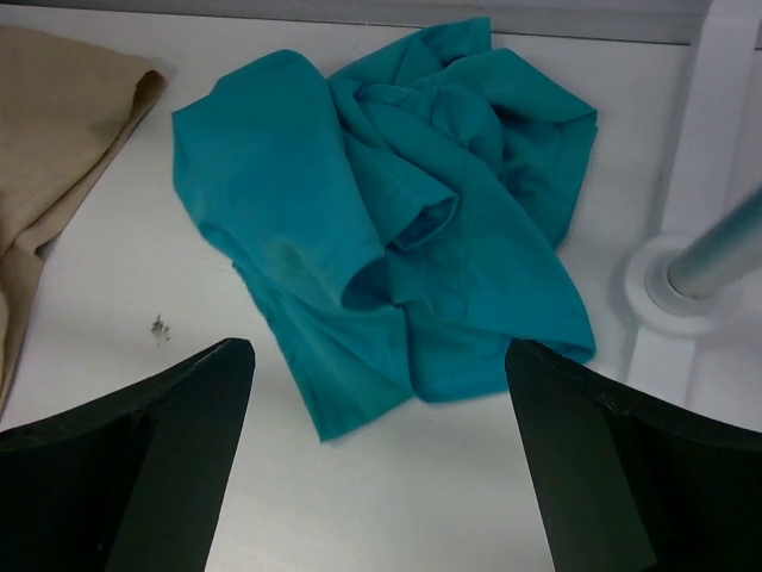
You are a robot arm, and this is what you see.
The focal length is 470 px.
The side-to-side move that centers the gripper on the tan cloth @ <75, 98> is 25.6cm left.
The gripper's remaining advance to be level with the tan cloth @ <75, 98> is 29.0cm.
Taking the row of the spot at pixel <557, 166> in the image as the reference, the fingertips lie below it.
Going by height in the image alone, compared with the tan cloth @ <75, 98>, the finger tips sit lower.
